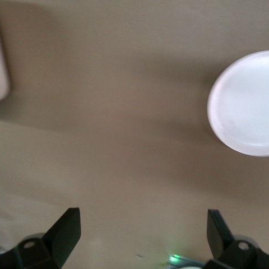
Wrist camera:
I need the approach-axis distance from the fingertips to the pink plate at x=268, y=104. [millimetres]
Estimated 221 mm.
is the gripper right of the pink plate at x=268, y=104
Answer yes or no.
no
